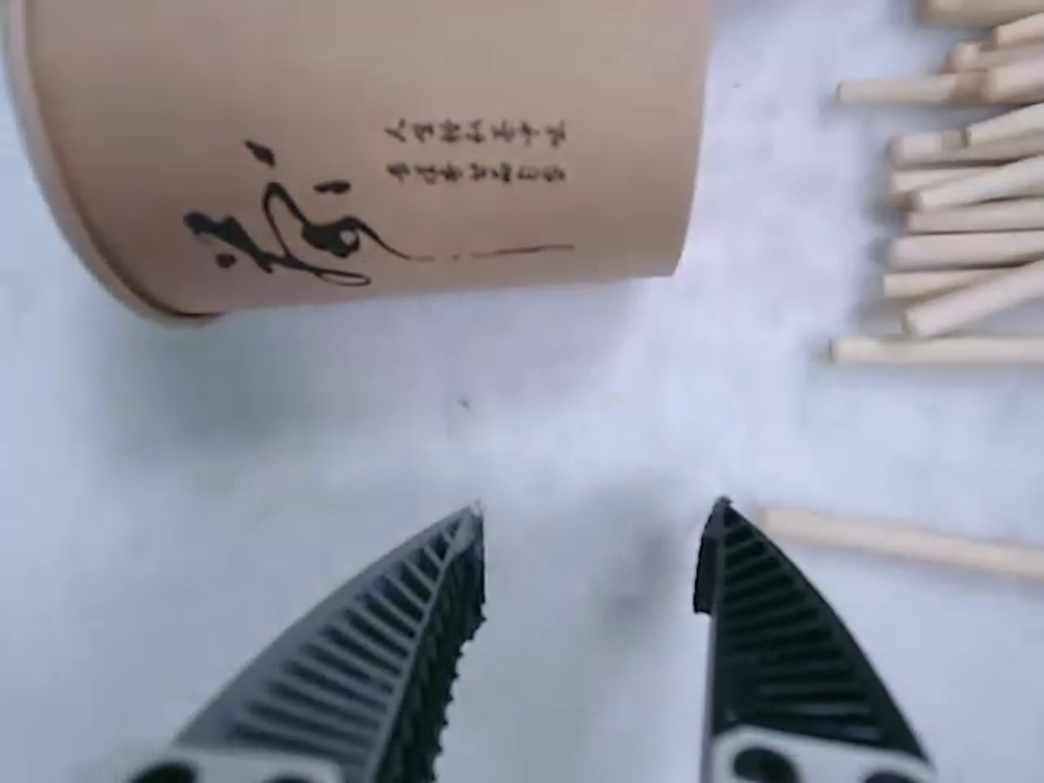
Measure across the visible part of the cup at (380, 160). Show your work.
Actual size ≈ 8.1 cm
Opposite edges: (30, 160), (697, 160)
Size in pixels = 697 − 30 = 667 px
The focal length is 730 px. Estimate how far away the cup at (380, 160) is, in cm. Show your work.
Depth = focal length × actual size ÷ size in pixels = 730 × 8.1 ÷ 667 = 8.9 cm
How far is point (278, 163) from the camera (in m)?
0.088
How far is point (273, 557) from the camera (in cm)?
16.5
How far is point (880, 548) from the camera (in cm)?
13.1
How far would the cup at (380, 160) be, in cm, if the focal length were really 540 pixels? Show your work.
Depth = focal length × actual size ÷ size in pixels = 540 × 8.1 ÷ 667 = 6.6 cm
